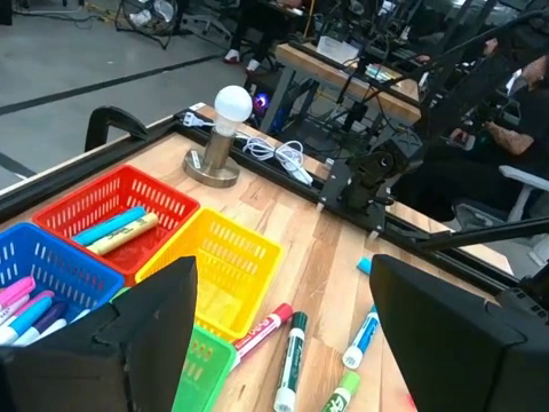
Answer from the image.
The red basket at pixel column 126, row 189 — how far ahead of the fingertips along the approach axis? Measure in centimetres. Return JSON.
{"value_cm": 35.7}
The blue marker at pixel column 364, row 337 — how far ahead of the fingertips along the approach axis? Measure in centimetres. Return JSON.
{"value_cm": 26.0}
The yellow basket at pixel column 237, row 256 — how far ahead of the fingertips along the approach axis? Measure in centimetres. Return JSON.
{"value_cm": 31.9}
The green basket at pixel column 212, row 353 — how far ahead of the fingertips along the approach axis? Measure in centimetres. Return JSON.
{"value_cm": 15.7}
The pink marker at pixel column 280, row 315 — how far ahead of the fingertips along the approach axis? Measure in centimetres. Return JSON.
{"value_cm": 25.5}
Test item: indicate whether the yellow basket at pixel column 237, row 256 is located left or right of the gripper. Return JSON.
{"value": "left"}
